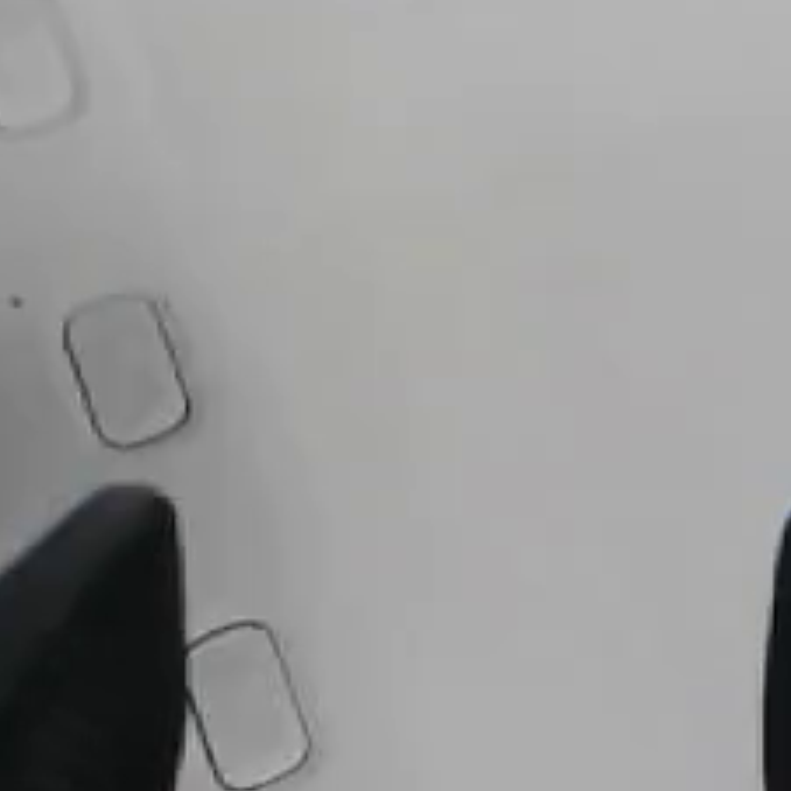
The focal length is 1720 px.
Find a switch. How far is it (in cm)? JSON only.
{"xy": [117, 337], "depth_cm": 20.9}
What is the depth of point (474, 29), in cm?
25.5
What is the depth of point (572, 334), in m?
0.246
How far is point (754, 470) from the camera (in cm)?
24.6
